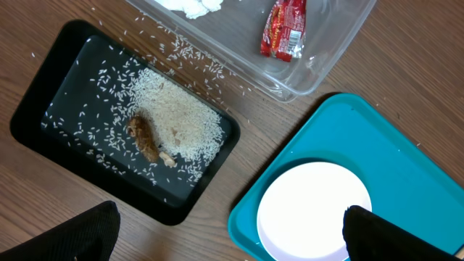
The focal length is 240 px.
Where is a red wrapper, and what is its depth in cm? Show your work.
Pixel: (284, 29)
Edge pixels: (266, 25), (303, 32)
Span in pixels = sqrt((303 - 266)^2 + (32 - 25)^2) = 38 px
Real span ≈ 5.4 cm
Distance from the camera = focal length * real span / span in pixels = 240 * 5.4 / 38 = 34.1 cm
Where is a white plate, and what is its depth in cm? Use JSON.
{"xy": [308, 198], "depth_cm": 38.7}
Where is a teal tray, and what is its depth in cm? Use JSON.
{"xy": [346, 137], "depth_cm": 37.8}
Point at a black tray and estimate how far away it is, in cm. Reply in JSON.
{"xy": [61, 90], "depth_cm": 34.0}
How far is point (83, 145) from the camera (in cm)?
35.4
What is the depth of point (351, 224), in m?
0.090
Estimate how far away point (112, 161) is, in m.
0.360
